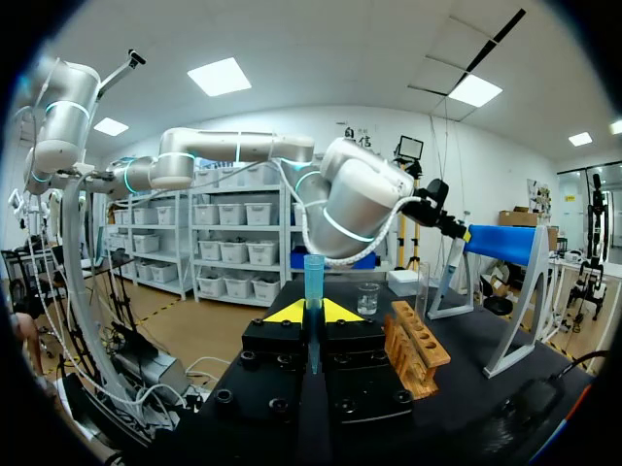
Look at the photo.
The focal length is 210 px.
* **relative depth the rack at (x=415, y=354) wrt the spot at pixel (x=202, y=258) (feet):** -6.4
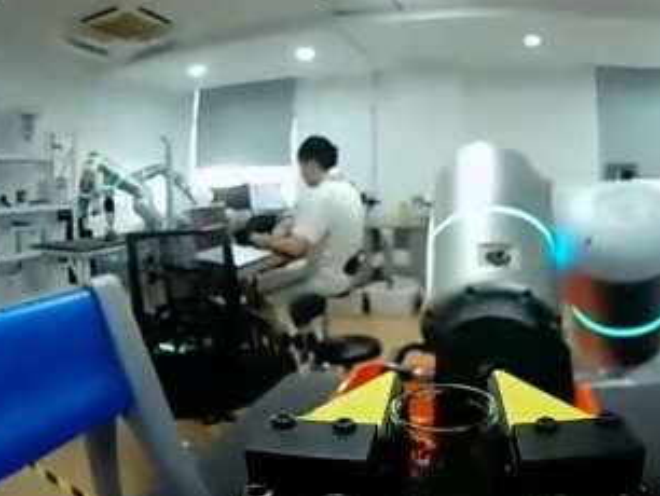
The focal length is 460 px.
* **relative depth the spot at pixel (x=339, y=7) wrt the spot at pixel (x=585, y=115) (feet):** -3.0
